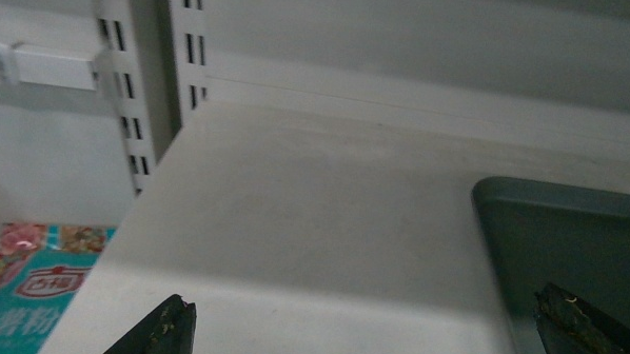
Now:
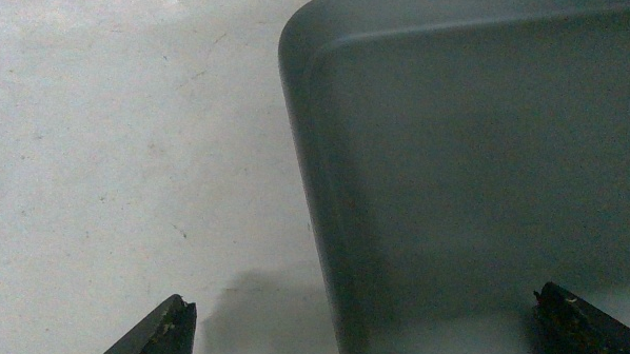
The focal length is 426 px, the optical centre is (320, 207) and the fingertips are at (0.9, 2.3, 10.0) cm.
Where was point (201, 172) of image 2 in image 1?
[426, 235]
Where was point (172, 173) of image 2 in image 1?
[413, 232]
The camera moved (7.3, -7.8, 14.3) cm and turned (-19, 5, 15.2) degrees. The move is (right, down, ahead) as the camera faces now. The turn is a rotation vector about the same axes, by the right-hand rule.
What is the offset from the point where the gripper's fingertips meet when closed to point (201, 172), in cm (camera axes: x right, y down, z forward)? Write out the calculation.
In image 1: (426, 235)
Lens distortion: small
Without the rotation = (426, 235) rotated by (19, -5, -15.2) degrees = (376, 68)
Shift in x = 376 - 201 = 175 px
Pixels from centre = 376 - 320 = 56 px
Depth = (focal length * move right - pixels from centre * move ahead) / shift = (426 * 7.3 - 56 * 14.3) / 175 = (3109.8 - 800.8) / 175 = 2309 / 175 = 13.2 cm
Right of the camera = (x - centre x) * depth / focal length = (201 - 320) * 13.2 / 426 = -3.7 cm
Down from the camera = (y - centre y) * depth / focal length = (172 - 207) * 13.2 / 426 = -1.1 cm
From the fingertips = (right, down, depth) - fingertips = (-3.7, -1.1, 13.2) - (0.9, 2.3, 10.0) = (-4.6, -3.4, 3.2) cm
If I closed now, would that point be between the fingertips? no
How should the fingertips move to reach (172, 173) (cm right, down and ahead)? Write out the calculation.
In image 1: (413, 232)
Lens distortion: small
Without the rotation = (413, 232) rotated by (19, -5, -15.2) degrees = (362, 68)
Shift in x = 362 - 172 = 190 px
Pixels from centre = 362 - 320 = 42 px
Depth = (focal length * move right - pixels from centre * move ahead) / shift = (426 * 7.3 - 42 * 14.3) / 190 = (3109.8 - 600.6) / 190 = 2509.2 / 190 = 13.2 cm
Right of the camera = (x - centre x) * depth / focal length = (172 - 320) * 13.2 / 426 = -4.6 cm
Down from the camera = (y - centre y) * depth / focal length = (173 - 207) * 13.2 / 426 = -1.1 cm
From the fingertips = (right, down, depth) - fingertips = (-4.6, -1.1, 13.2) - (0.9, 2.3, 10.0) = (-5.5, -3.4, 3.2) cm
If I closed now, would that point be between the fingertips? no
